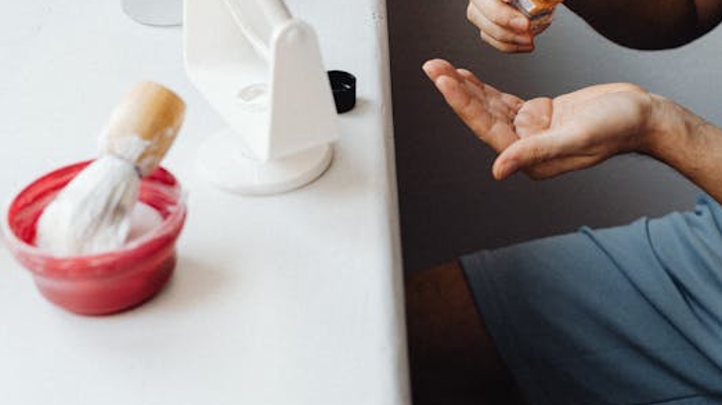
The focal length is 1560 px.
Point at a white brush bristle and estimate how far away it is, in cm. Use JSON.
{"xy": [90, 210], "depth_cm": 91.4}
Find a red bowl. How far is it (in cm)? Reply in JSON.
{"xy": [105, 267], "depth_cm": 91.3}
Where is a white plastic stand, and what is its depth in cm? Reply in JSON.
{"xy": [248, 58], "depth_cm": 110.0}
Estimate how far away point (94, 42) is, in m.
1.217
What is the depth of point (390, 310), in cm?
93.9
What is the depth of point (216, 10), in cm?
108.6
